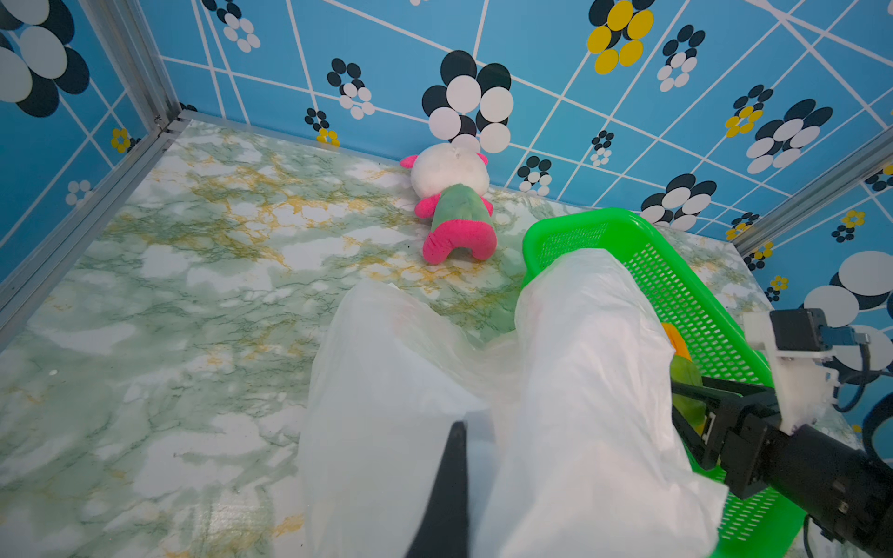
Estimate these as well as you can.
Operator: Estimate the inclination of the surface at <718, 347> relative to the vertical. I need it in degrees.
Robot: 5
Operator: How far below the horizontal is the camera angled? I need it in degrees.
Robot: 55
